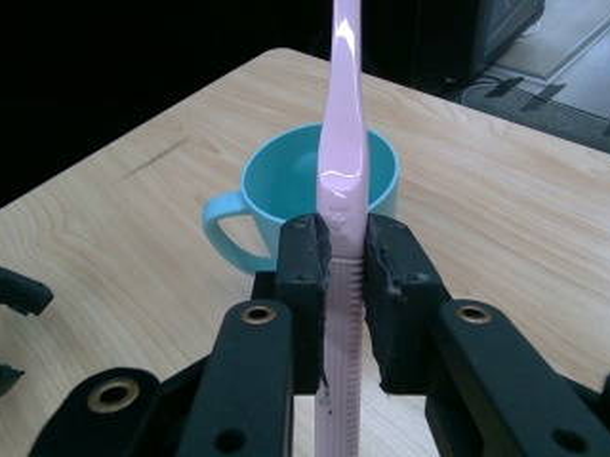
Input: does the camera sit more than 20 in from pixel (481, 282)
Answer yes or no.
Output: No
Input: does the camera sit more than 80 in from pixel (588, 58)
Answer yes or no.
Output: No
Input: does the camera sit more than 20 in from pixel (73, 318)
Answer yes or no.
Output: No
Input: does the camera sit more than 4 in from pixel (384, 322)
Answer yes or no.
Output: No
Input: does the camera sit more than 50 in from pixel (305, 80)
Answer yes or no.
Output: No
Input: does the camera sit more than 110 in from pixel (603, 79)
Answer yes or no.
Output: No
